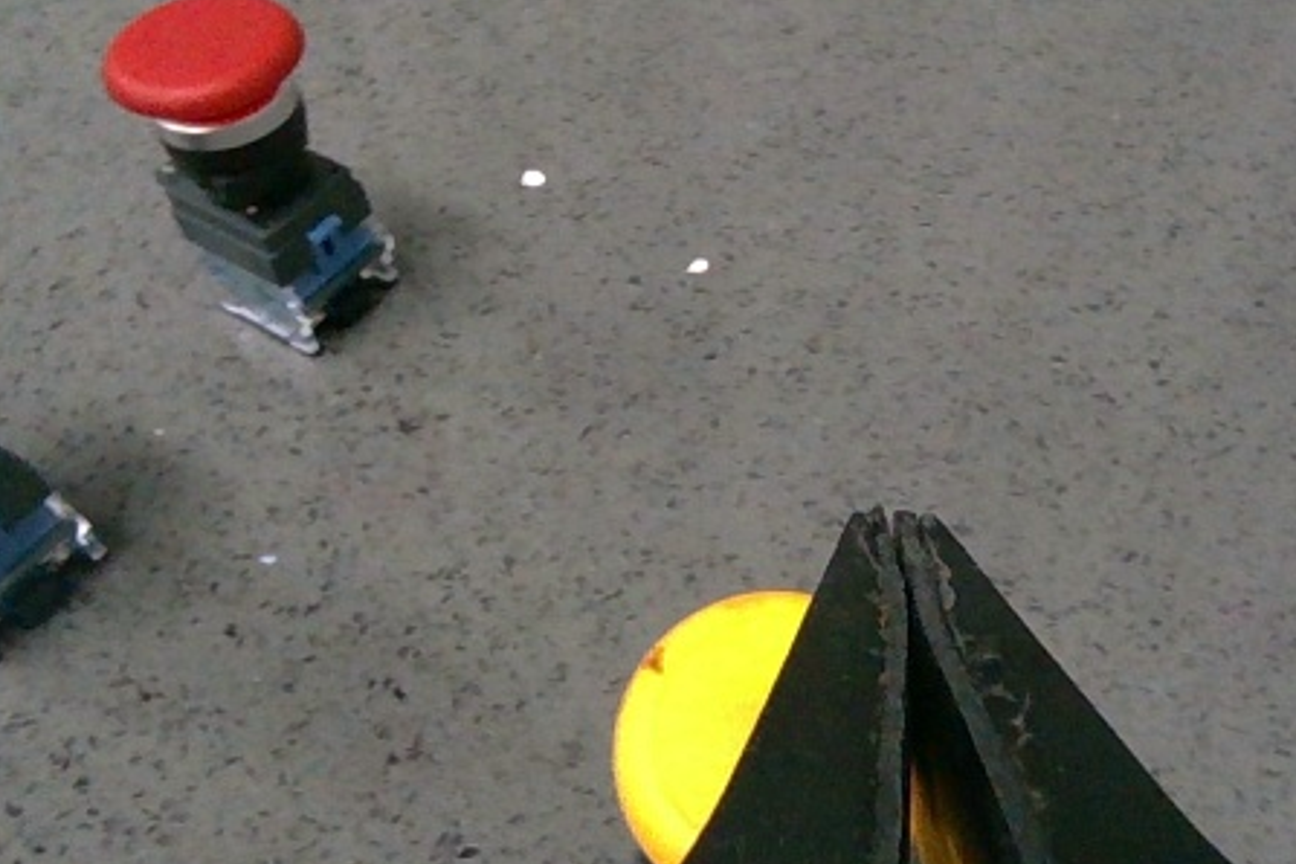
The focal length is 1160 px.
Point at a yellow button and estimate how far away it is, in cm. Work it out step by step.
Location: (703, 682)
Endpoints: (629, 831), (747, 595)
Span in pixels = sqrt((747 - 629)^2 + (831 - 595)^2) = 264 px
True span: about 3.2 cm
Distance from the camera = focal length * true span / span in pixels = 1160 * 3.2 / 264 = 14.1 cm
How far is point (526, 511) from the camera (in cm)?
24.8
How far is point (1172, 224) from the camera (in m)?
0.310
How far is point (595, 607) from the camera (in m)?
0.233
